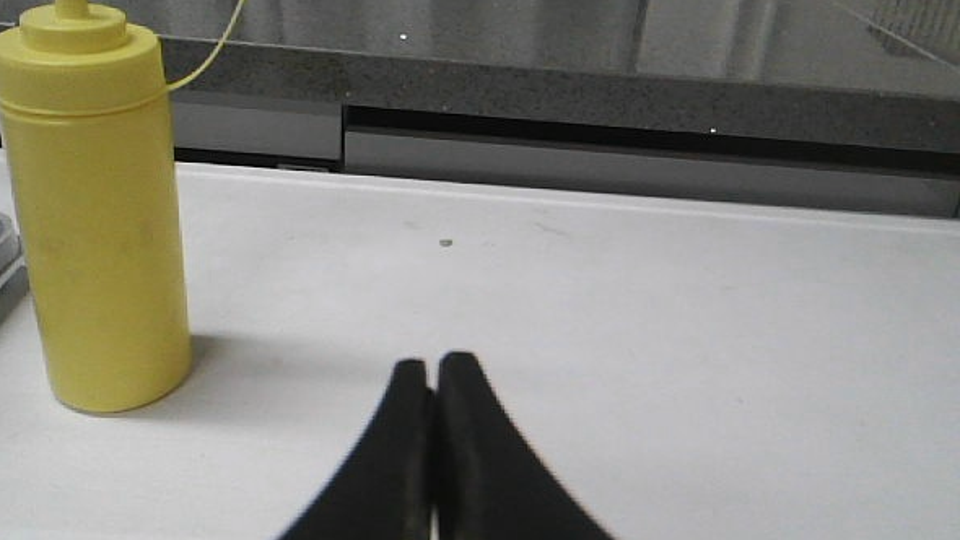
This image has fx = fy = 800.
**Relative to the gripper, how far over to the left or right is the bottle at (x=83, y=108)?**
About 132 millimetres left, I think.

**Project the fingertip-to-bottle at (x=83, y=108) vector onto the approach axis: how long is it?**
Approx. 188 millimetres.

